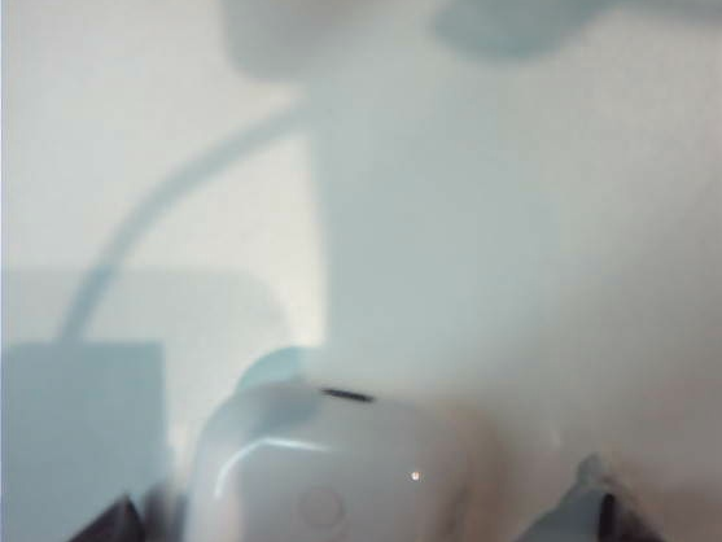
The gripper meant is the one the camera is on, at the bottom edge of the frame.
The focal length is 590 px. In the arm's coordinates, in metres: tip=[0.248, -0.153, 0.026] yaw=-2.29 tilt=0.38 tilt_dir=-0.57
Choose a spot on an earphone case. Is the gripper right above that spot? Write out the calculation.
Earphone case: pixel (326, 494)
Going straight down, the gripper lands at: (368, 522)
Gap right in the picture: about -0.005 m
Gap up in the picture: about 0.010 m
Picture right, in the arm's axes = (cos(yaw), sin(yaw)) = (cos(-2.29), sin(-2.29)) = (-0.659, -0.752)
Picture up, in the arm's axes = (-sin(yaw), cos(yaw)) = (0.752, -0.659)
Move = gap right * picture right + gap up * picture up = -0.005 * (-0.659, -0.752) + 0.010 * (0.752, -0.659) = (0.011, -0.003) m
New position = tip + move = (0.248, -0.153) + (0.011, -0.003) = (0.259, -0.156) m
Length of the move = sqrt(0.011^2 + (-0.003)^2) = 0.011 m
Lined up (within 0.02 m)? 0.011 < 0.02, so yes
